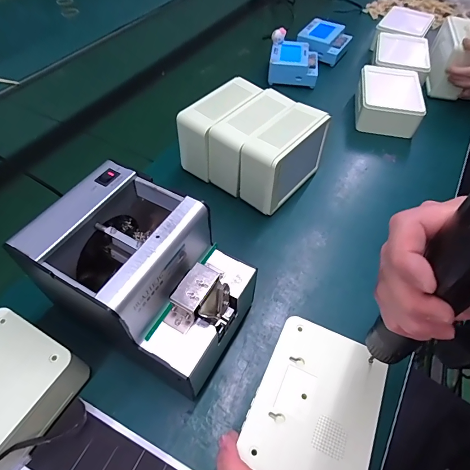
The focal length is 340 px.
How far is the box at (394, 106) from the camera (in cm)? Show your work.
Opposite edges: (389, 67), (389, 136)
Actual span ~ 12.7 cm
Span in the image = 136 - 67 = 69 px
Distance from the camera = focal length * actual span / span in the image = 340 * 12.7 / 69 = 62.6 cm
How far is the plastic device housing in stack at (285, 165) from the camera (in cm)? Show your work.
Opposite edges: (239, 197), (326, 112)
Actual span ~ 17.5 cm
Span in the image = sqrt((326 - 239)**2 + (197 - 112)**2) = 122 px
Distance from the camera = focal length * actual span / span in the image = 340 * 17.5 / 122 = 48.8 cm
